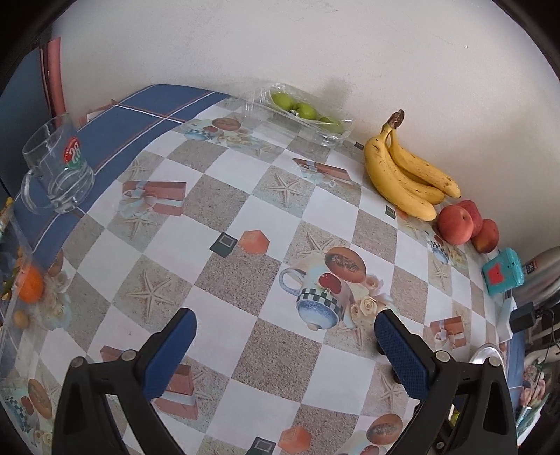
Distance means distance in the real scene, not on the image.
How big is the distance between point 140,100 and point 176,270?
443 mm

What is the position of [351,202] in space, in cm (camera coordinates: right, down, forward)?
(9.3, -6.1, 28.4)

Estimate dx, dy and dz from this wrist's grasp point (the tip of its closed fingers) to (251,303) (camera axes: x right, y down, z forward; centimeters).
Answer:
(-3.0, 1.7, 6.2)

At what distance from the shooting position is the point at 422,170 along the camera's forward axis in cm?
30.2

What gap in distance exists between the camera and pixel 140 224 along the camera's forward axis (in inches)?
7.81

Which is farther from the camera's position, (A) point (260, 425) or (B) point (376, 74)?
(B) point (376, 74)

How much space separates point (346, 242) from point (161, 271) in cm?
20.6

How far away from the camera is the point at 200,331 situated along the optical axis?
0.549 ft

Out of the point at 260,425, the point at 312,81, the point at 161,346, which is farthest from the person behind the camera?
the point at 312,81

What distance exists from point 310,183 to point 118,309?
10.67 inches

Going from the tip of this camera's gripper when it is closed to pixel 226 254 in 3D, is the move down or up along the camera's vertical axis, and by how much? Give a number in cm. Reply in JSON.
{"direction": "up", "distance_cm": 2.7}

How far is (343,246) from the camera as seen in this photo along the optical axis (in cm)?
24.5

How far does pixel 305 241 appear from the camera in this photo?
0.237 meters

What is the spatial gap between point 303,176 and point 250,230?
116 mm

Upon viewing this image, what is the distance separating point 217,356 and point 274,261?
10.8 centimetres

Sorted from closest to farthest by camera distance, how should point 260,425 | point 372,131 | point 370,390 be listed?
point 260,425 → point 370,390 → point 372,131

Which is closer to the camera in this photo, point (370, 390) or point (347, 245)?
point (370, 390)

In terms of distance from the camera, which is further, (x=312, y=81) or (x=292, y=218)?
(x=312, y=81)

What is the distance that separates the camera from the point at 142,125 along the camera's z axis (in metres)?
0.279

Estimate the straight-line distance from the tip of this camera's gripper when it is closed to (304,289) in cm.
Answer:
8.2

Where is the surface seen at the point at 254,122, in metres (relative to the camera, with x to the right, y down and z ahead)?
(-0.053, -0.221, 0.336)

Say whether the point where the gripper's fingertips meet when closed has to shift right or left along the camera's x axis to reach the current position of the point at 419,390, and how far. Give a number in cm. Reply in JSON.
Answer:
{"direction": "right", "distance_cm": 5.1}

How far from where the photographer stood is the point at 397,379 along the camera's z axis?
0.181m

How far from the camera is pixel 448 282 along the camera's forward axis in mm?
264

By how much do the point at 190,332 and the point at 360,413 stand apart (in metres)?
0.185

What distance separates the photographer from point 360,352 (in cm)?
19.0

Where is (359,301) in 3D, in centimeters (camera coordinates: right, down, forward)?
(8.2, 5.9, 21.7)
